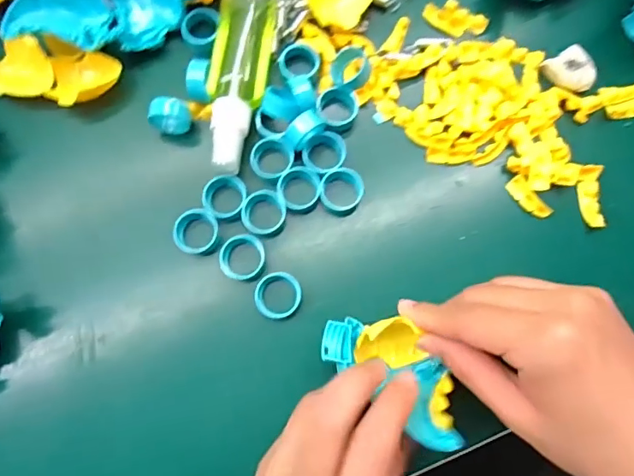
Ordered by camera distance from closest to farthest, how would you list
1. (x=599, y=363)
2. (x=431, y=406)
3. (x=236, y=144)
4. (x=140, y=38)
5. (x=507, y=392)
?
(x=599, y=363), (x=507, y=392), (x=431, y=406), (x=236, y=144), (x=140, y=38)

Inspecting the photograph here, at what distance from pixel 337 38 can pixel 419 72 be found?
0.058 m

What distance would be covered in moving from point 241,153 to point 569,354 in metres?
0.199

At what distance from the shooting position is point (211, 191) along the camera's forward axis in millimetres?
289

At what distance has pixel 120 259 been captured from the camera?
36.9 centimetres

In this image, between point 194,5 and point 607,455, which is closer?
point 607,455

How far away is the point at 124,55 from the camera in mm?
308

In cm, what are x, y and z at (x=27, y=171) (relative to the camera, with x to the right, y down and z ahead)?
(-19.3, -4.4, 31.7)

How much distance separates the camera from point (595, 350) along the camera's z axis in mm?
183

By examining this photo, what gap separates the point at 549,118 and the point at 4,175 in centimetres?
34.8

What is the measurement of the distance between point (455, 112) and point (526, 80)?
57 millimetres

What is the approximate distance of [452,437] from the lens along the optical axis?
21.9 cm

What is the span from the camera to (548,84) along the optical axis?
305mm

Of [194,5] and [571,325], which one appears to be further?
[194,5]

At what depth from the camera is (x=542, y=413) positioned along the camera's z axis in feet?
0.644

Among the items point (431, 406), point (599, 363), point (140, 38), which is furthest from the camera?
point (140, 38)

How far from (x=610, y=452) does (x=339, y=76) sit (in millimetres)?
243

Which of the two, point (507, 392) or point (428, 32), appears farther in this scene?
point (428, 32)

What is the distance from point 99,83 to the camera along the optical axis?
0.300 meters

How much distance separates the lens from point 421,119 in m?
0.298

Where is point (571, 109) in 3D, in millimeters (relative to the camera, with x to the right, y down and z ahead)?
(160, -81, 299)

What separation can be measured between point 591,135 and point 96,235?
34.8 centimetres

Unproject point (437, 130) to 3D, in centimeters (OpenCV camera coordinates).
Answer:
(7.5, -6.6, 29.3)
